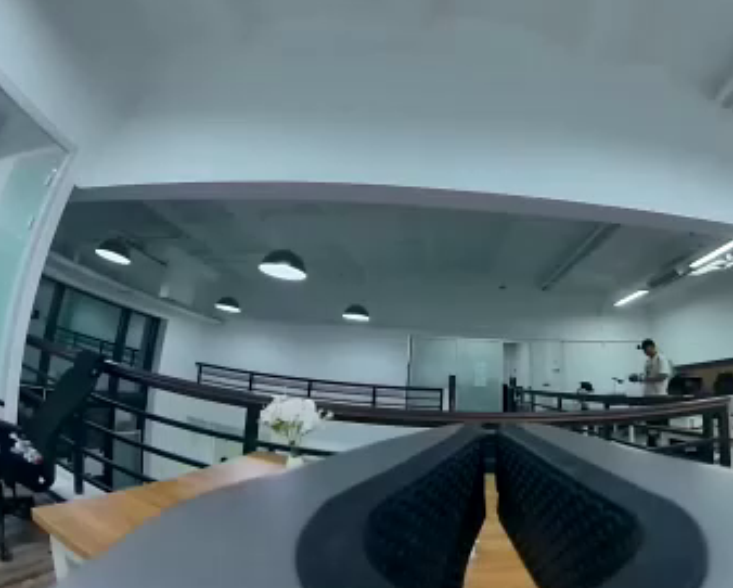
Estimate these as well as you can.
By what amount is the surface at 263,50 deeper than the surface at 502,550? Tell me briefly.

The difference in camera distance, the surface at 263,50 minus the surface at 502,550, is 1.76 m.

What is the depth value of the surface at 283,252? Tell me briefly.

Measured from the camera, the surface at 283,252 is 3.51 m away.

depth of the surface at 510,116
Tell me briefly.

Measured from the camera, the surface at 510,116 is 1.75 m away.

